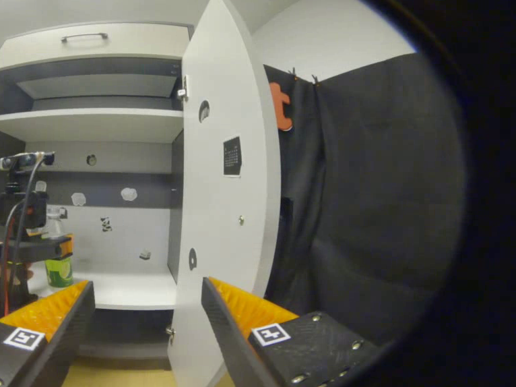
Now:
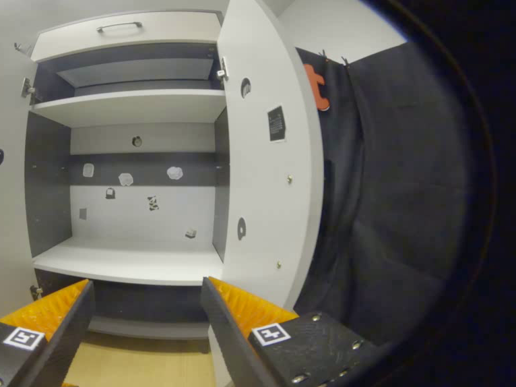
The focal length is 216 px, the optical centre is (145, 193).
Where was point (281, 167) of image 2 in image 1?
[233, 204]
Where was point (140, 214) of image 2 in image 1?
[93, 235]
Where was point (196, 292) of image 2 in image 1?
[152, 314]
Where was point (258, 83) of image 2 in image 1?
[217, 107]
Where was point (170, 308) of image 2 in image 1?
[126, 330]
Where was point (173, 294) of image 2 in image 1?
[129, 316]
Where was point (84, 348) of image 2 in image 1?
hidden
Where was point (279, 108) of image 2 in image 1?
[236, 139]
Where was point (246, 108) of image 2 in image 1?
[203, 135]
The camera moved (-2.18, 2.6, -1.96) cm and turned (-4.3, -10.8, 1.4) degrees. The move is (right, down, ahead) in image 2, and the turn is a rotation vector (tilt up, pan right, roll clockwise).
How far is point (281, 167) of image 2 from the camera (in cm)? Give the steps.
In image 1: (233, 204)
Lens distortion: too large to triangulate
Depth by eye ~ 19.3 cm
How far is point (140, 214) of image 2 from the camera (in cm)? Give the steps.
In image 1: (93, 235)
Lens distortion: too large to triangulate
Depth by eye ~ 74.2 cm
